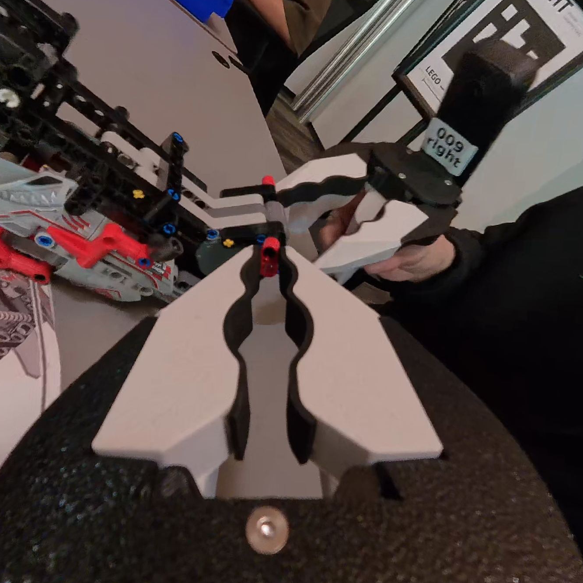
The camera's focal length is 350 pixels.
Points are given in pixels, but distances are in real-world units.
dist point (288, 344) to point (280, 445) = 8.1 centimeters.
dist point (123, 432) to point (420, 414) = 5.8 centimeters.
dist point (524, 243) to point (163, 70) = 42.8 centimeters.
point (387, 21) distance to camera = 338.9 centimeters.
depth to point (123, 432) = 6.5 centimeters.
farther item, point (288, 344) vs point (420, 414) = Point (288, 344).
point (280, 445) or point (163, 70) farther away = Point (163, 70).
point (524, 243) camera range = 37.1 centimeters.
